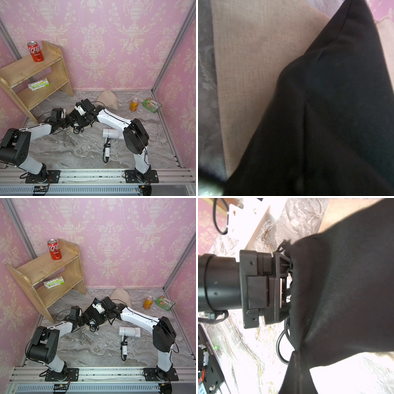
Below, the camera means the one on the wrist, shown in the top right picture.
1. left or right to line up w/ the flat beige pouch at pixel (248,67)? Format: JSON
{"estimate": "left"}
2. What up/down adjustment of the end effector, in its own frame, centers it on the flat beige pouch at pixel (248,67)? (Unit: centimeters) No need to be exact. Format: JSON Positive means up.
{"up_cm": 6}
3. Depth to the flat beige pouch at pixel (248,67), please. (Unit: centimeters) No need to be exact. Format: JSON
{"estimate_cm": 11}
